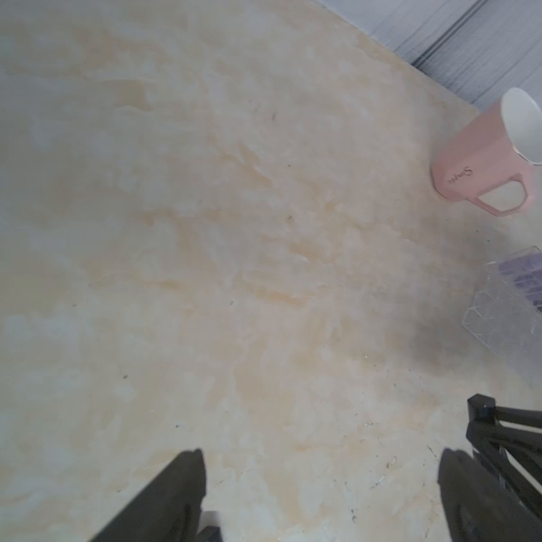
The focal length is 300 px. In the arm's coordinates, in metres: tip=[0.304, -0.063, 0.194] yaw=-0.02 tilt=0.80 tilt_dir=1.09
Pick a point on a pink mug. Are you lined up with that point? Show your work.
Pink mug: pixel (494, 153)
Where the gripper would land if lowered straight down: (223, 399)
Offset right in the picture ≈ 0.251 m
Offset up in the picture ≈ 0.230 m
Picture right, in the arm's axes = (cos(yaw), sin(yaw)) = (cos(-0.02), sin(-0.02)) = (1.000, -0.020)
Picture up, in the arm's axes = (-sin(yaw), cos(yaw)) = (0.020, 1.000)
Move = offset right × picture right + offset up × picture up = 0.251 × (1.000, -0.020) + 0.230 × (0.020, 1.000) = (0.256, 0.225) m
New position = tip + move = (0.304, -0.063) + (0.256, 0.225) = (0.560, 0.162) m
Length of the move = √(0.256² + 0.225²) = 0.341 m
Lined up (within 0.02 m)? 0.341 ≥ 0.02, so no
